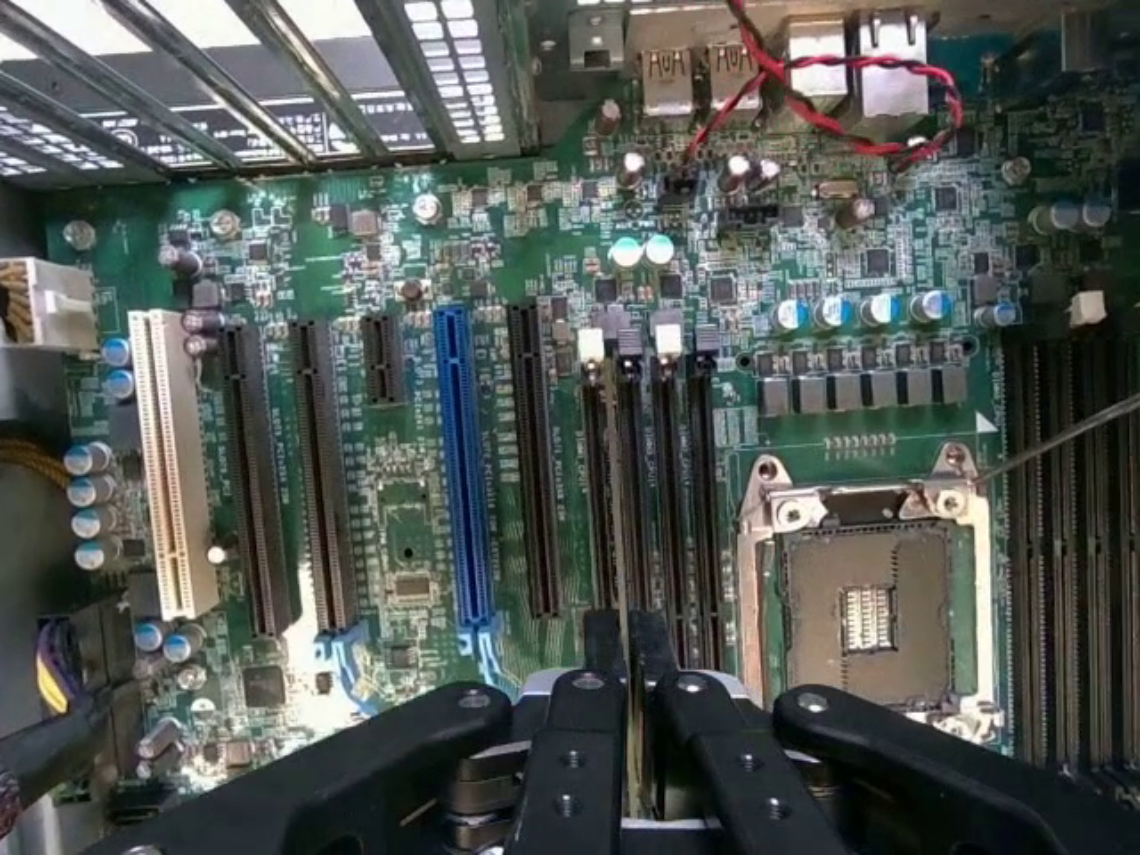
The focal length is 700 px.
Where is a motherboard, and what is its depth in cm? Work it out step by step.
Location: (456, 408)
Endpoints: (76, 439), (1005, 394)
Span in pixels = √((1005 - 76)² + (439 - 394)²) = 930 px
Actual span ≈ 27.7 cm
Distance = focal length × actual span / span in pixels = 700 × 27.7 / 930 = 20.8 cm
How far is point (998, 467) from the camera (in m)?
0.19
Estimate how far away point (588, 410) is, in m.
0.20
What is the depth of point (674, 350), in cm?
18.7
